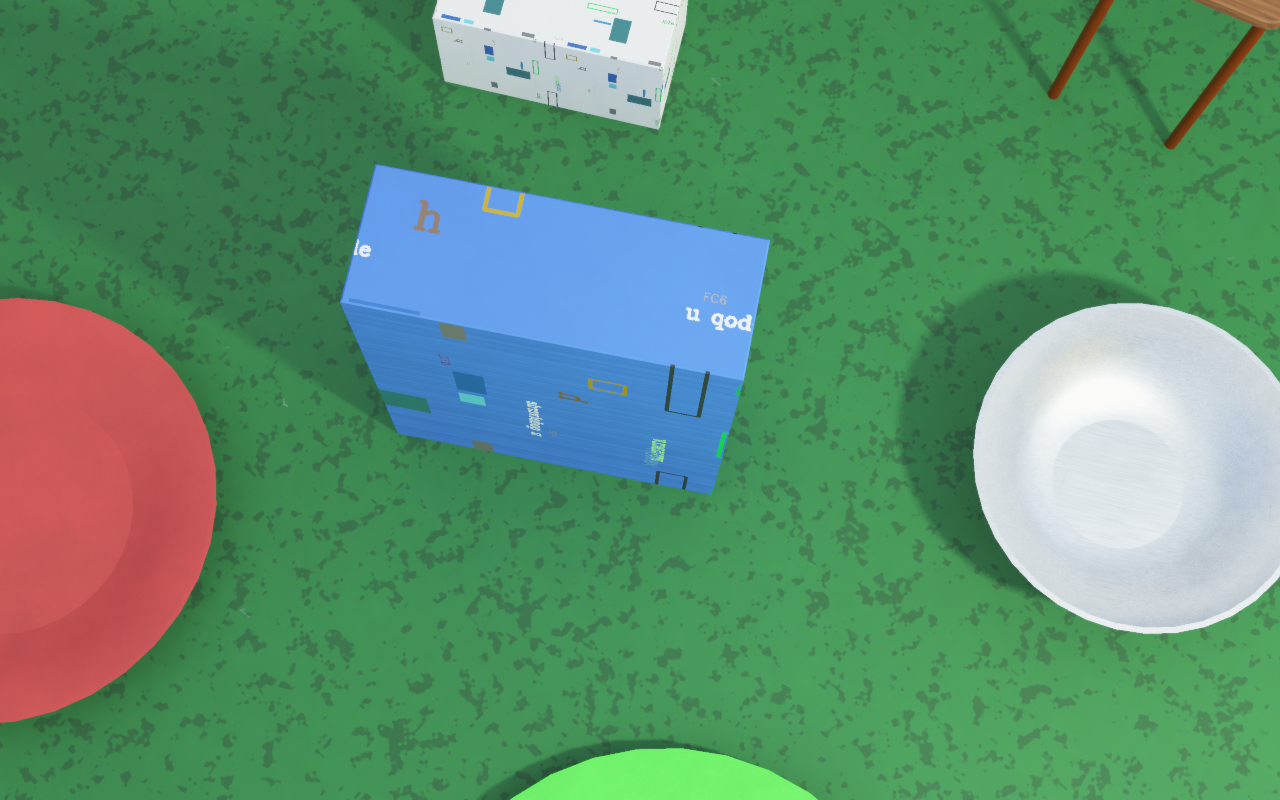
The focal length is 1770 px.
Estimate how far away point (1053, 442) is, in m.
0.952
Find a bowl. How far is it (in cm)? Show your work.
Location: (1135, 467)
Opposite edges: (1126, 304), (1126, 630)
Apparent span = 630 - 304 = 326 px
Real span ≈ 17.1 cm
Depth = focal length × real span / apparent span = 1770 × 17.1 / 326 = 92.8 cm
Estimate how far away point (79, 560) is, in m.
0.924
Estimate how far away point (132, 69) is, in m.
1.004
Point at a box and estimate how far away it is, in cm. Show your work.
Location: (553, 326)
Opposite edges: (343, 290), (745, 368)
Apparent span = √((745 - 343)² + (368 - 290)²) = 409 px
Real span ≈ 17.1 cm
Depth = focal length × real span / apparent span = 1770 × 17.1 / 409 = 74.0 cm
